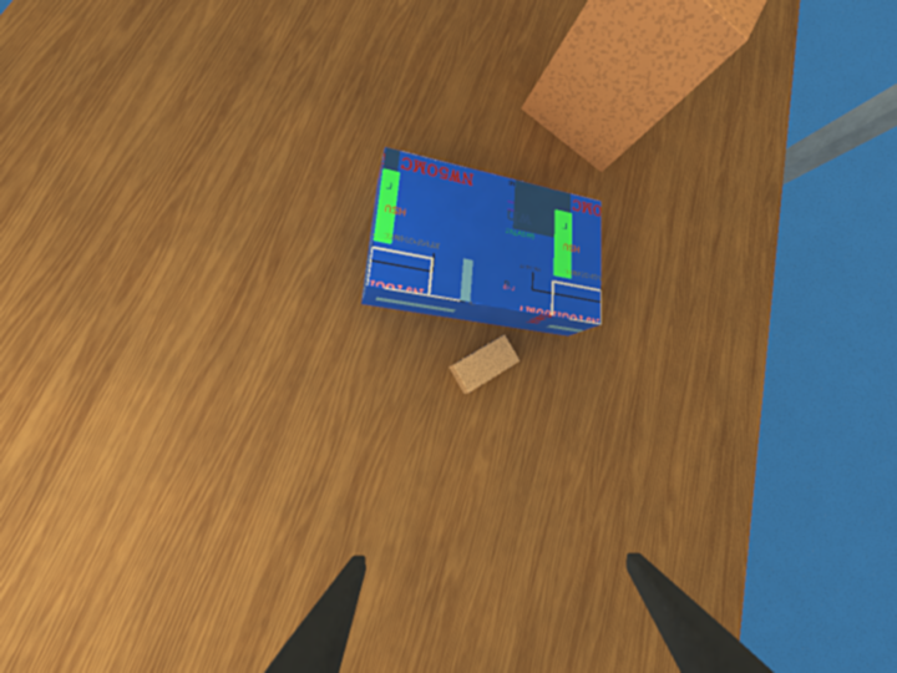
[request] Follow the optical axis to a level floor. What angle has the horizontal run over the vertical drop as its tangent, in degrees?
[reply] 20
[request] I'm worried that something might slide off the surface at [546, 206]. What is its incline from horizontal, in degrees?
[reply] 0
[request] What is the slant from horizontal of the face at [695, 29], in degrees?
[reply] 90
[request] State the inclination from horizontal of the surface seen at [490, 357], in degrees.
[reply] 0
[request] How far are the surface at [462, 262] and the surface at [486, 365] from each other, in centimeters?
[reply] 11
